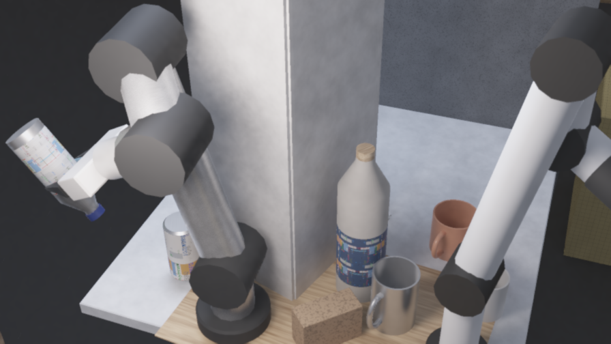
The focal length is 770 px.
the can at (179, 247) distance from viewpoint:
4.5 ft
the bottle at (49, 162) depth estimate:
4.0 ft
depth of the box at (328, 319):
4.1 ft
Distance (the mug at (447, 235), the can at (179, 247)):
1.6 ft
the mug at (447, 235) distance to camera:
4.7 ft
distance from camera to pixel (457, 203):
4.9 ft
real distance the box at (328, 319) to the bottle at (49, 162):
1.7 ft
